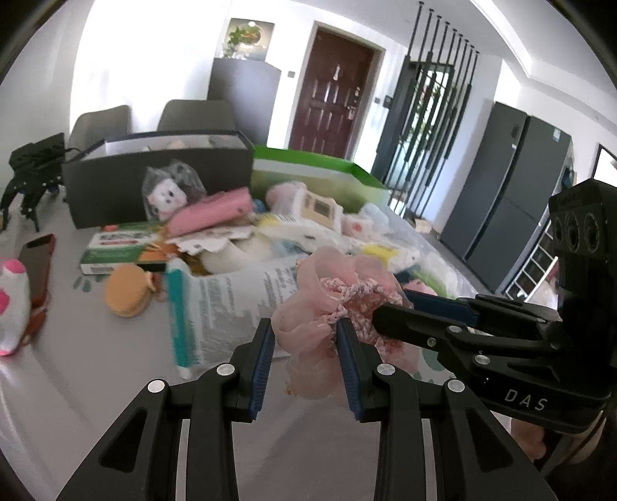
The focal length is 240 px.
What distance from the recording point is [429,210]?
7.918 feet

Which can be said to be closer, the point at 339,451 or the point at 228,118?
the point at 339,451

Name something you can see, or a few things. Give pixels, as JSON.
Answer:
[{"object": "grey table", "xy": [95, 357]}]

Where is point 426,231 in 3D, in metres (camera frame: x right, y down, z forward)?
(1.348, -0.362, 2.402)

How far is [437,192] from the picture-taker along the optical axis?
2.278m

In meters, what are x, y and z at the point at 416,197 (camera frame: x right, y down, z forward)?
(1.253, -0.742, 2.418)

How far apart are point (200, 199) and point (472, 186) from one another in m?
2.443

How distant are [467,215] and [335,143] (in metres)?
1.978

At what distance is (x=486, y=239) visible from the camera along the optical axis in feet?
5.789

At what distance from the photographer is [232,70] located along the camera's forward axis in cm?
90.6

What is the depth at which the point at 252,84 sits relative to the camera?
1.000 metres

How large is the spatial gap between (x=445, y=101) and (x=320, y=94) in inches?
60.27

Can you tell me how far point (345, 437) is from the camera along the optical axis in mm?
151

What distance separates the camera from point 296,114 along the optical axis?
8.381ft

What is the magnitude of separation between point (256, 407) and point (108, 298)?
0.213 meters

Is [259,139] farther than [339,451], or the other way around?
[259,139]

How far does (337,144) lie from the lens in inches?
118.49

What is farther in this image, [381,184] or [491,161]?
[491,161]
